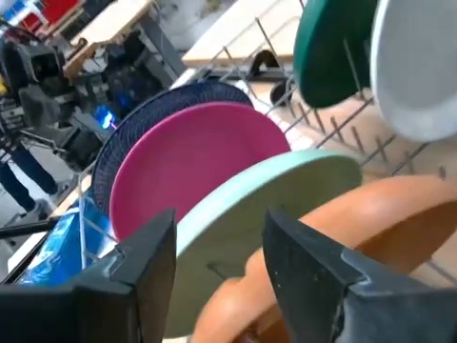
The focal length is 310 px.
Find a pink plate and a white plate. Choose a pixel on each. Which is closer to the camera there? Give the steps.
Pink plate: pixel (218, 136), depth ≈ 28.0 cm
White plate: pixel (429, 30), depth ≈ 24.4 cm
Comparison: 24.4 < 28.0
Closer: white plate
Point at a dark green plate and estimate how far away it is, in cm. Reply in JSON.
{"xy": [337, 20], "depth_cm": 26.3}
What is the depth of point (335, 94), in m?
0.341
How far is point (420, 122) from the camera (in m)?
0.288
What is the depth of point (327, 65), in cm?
30.2
